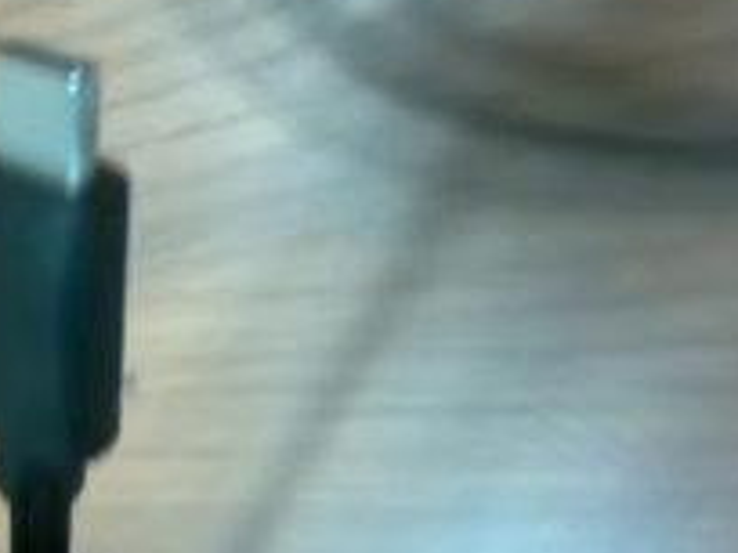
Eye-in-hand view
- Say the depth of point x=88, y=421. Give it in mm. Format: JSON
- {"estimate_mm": 87}
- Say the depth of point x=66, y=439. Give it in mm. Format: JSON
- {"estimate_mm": 86}
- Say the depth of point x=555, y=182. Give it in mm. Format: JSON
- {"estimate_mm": 227}
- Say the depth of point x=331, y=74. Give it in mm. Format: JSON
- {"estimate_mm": 226}
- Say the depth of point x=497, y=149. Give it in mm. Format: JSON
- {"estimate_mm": 227}
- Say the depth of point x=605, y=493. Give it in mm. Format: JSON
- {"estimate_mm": 246}
